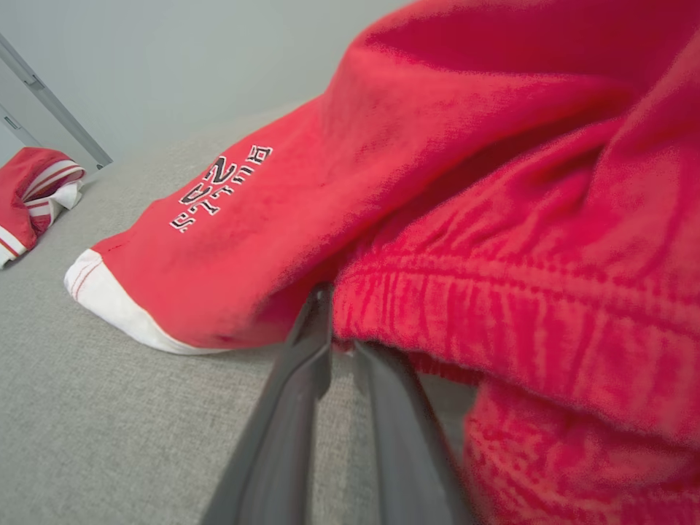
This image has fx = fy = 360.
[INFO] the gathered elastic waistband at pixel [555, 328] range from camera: 6.2 cm
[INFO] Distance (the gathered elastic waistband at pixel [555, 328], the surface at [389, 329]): 3.0 cm
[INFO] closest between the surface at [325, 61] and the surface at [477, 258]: the surface at [477, 258]
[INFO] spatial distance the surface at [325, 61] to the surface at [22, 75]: 81.2 cm
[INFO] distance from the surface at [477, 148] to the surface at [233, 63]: 72.6 cm
